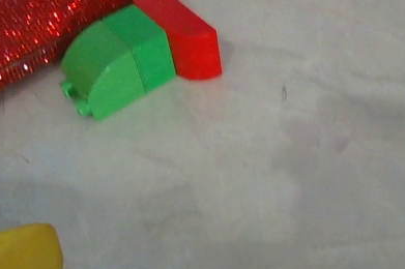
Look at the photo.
1. how far forward along the tool axis is the red tube @ <37, 29> relative to the finger tips
~13.2 cm
2. How far is the red tube @ <37, 29> laterally from where the fingertips are?
11.4 cm to the left
3. Point the gripper at the red tube @ <37, 29>: going by the camera picture, up or down?
up
